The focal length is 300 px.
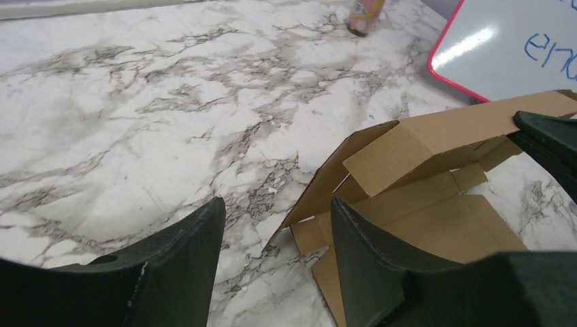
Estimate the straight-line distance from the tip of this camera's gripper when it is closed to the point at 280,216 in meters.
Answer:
0.118

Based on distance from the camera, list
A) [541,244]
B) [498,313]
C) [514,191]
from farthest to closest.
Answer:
[514,191] > [541,244] > [498,313]

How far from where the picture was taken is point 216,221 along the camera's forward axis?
0.128 metres

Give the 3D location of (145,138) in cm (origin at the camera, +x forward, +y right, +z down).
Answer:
(26.9, -13.4, -2.6)

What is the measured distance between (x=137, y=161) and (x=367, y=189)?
20.0 centimetres

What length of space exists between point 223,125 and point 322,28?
0.284 meters

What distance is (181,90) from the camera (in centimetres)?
31.6

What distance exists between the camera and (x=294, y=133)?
0.327 meters

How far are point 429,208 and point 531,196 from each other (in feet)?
0.590

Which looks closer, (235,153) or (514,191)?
(235,153)

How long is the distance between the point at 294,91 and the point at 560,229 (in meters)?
0.374

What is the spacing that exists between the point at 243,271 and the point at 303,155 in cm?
13.6

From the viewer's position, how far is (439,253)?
29.0cm

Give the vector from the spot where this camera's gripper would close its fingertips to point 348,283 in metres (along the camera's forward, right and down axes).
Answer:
(-0.043, 0.028, 0.023)

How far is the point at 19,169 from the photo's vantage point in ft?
0.731

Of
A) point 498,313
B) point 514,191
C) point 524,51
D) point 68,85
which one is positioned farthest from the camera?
point 524,51

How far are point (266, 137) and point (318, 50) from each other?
0.205 meters

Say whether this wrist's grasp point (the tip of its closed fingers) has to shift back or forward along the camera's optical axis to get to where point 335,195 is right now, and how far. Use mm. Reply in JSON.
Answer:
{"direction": "forward", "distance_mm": 84}

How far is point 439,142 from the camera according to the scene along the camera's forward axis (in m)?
0.158

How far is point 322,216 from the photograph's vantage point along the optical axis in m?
0.268

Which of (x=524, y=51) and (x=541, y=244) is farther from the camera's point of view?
(x=524, y=51)

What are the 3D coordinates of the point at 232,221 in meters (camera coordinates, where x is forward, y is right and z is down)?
(0.249, -0.050, 0.046)

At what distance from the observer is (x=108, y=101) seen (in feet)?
0.924

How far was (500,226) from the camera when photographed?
1.100ft

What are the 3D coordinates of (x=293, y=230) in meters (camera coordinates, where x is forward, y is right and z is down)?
(0.250, 0.002, 0.054)

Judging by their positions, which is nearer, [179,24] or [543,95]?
[543,95]

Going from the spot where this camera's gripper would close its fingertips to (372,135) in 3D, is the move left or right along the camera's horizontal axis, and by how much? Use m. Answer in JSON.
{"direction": "right", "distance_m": 0.051}
